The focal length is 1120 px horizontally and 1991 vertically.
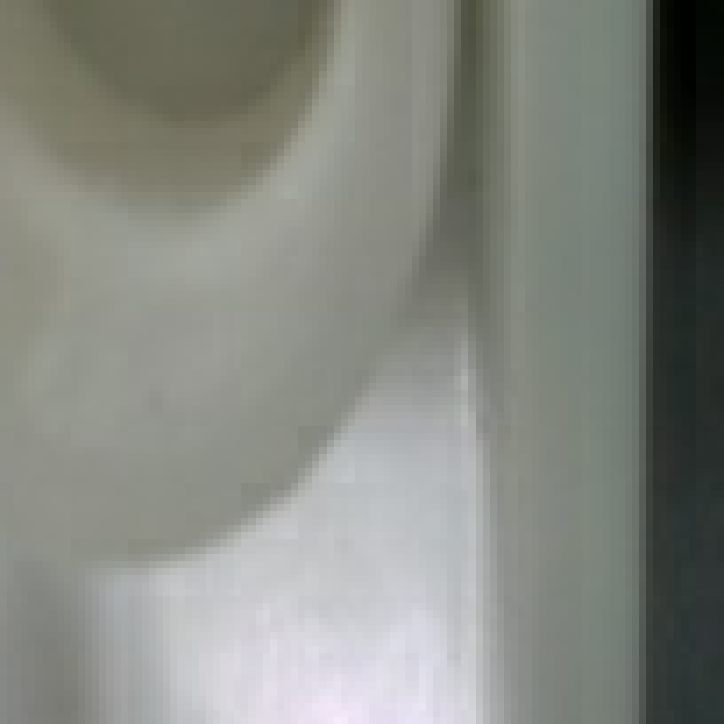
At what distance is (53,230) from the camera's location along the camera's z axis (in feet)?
0.294

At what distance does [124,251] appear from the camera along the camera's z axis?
9.0cm

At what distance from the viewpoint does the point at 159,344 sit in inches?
3.51

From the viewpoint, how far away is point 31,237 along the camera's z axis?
8.9 cm

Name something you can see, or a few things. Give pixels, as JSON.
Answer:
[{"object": "round socket", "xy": [138, 17]}]
